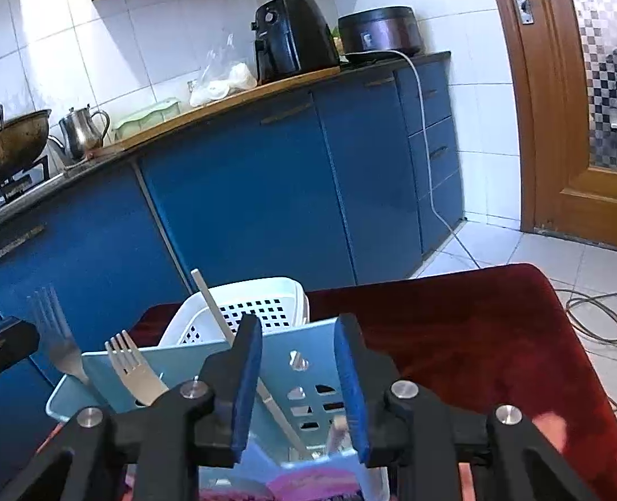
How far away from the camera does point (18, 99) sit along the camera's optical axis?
70.8cm

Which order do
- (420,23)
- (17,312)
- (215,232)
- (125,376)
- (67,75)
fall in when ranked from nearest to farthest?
(125,376) → (17,312) → (215,232) → (67,75) → (420,23)

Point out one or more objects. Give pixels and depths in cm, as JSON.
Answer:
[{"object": "red cloth", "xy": [466, 331], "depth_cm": 31.9}, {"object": "white perforated basket", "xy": [261, 302], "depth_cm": 33.9}, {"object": "light blue utensil caddy", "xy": [295, 371], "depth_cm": 19.6}, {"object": "chopstick", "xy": [215, 308], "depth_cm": 17.8}]

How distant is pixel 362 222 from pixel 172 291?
59.9cm

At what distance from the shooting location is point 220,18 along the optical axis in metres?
1.08

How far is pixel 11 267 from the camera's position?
17.94 inches

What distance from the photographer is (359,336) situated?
10.6 centimetres

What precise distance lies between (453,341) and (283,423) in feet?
0.63

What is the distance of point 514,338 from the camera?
288 millimetres

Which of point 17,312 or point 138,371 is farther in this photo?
point 17,312

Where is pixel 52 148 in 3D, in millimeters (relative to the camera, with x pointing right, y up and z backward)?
(-781, 306, -827)

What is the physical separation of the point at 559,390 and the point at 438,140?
121.5 cm

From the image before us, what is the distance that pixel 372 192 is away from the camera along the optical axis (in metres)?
1.05

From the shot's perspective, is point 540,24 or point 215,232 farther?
point 540,24

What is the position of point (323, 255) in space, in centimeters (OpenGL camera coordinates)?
(4.2, -1.4, -96.5)

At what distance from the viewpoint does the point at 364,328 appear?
0.37 metres

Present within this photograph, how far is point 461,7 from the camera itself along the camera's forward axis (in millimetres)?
1023

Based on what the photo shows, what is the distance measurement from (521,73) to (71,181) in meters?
1.42
